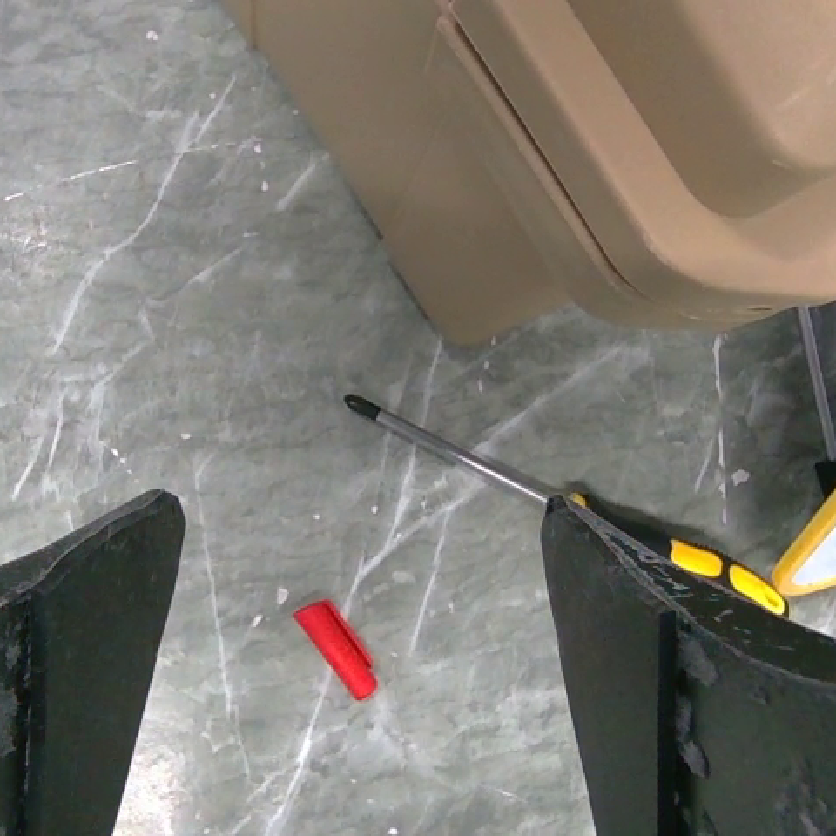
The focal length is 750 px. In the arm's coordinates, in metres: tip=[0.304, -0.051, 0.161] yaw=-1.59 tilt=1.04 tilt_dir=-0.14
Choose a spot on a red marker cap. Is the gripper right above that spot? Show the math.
Red marker cap: pixel (333, 636)
Where the gripper would land: (298, 517)
Error right in the image ~ 0.014 m
Error up in the image ~ -0.045 m
Image right, in the arm's axes = (cos(yaw), sin(yaw)) = (cos(-1.59), sin(-1.59)) = (-0.019, -1.000)
Image up, in the arm's axes = (-sin(yaw), cos(yaw)) = (1.000, -0.019)
Move = error right * image right + error up * image up = 0.014 * (-0.019, -1.000) + (-0.045) * (1.000, -0.019) = (-0.045, -0.013) m
New position = tip + move = (0.304, -0.051) + (-0.045, -0.013) = (0.259, -0.064) m
Length of the move = sqrt((-0.045)**2 + (-0.013)**2) = 0.047 m
Lined up (within 0.02 m)? 0.047 >= 0.02, so no
